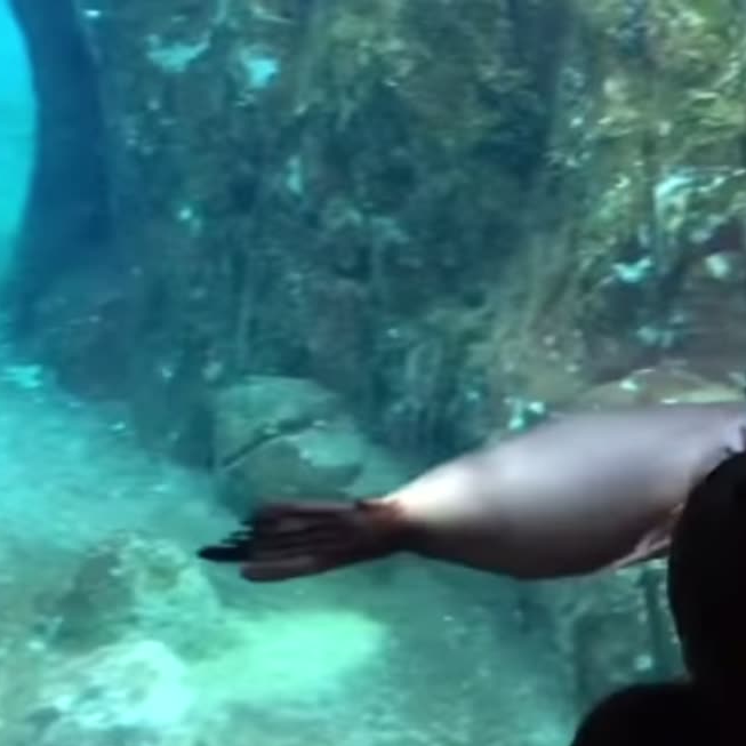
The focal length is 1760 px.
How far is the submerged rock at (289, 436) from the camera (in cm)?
394.9
